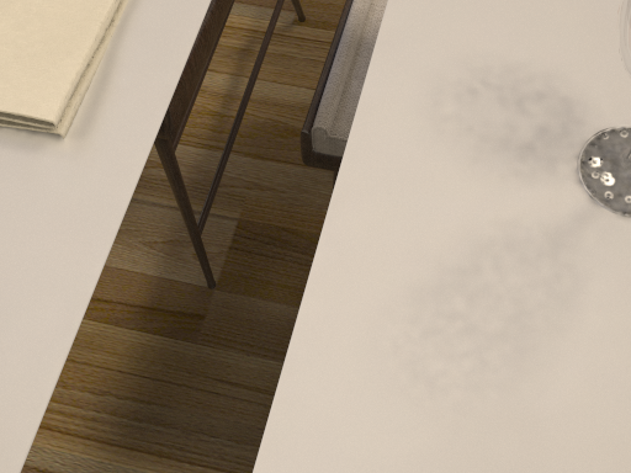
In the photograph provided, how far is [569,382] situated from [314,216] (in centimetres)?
98

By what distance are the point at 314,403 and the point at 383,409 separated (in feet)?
0.15

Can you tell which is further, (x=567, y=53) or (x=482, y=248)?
(x=567, y=53)

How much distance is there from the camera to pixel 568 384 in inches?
29.8

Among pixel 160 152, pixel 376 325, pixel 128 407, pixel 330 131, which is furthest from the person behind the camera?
pixel 128 407

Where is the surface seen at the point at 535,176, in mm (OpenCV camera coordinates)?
(169, -46, 839)

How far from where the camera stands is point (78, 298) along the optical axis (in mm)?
806

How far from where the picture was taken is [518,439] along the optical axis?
740mm

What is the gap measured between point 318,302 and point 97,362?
0.88 m

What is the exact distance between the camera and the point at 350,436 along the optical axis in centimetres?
75

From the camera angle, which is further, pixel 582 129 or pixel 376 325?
pixel 582 129

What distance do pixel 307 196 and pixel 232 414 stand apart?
37cm

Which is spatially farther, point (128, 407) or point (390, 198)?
point (128, 407)

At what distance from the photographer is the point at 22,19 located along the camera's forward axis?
0.92 metres

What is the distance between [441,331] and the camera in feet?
2.56

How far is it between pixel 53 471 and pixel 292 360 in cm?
87

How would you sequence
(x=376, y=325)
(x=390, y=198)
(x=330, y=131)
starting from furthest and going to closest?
(x=330, y=131) → (x=390, y=198) → (x=376, y=325)

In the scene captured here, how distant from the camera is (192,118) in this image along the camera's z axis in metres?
1.82

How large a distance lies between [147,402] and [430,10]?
848 mm

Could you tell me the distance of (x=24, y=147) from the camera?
2.87 ft

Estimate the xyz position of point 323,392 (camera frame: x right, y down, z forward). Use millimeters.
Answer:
(5, 106, 763)

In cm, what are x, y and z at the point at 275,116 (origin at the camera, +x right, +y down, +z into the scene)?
(-7, -20, 181)

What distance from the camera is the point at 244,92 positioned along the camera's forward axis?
1.67 metres
